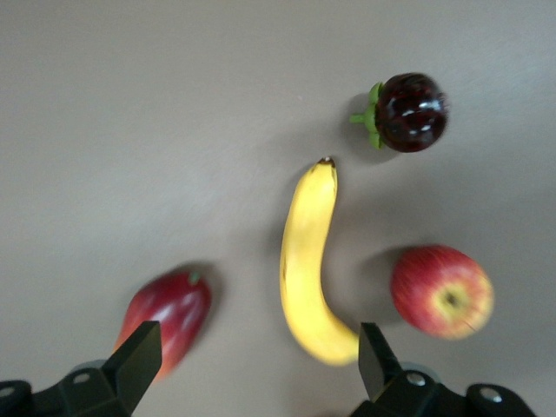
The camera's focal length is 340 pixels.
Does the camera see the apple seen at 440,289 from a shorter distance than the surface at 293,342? Yes.
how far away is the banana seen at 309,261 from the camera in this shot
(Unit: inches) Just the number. 11.1
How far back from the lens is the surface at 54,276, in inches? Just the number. 13.1
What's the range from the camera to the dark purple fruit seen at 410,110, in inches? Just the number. 9.8
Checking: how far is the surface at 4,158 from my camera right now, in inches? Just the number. 12.6
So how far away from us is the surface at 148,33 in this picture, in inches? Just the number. 11.7
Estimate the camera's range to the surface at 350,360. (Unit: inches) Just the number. 13.2
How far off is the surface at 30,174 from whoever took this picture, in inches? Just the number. 12.6
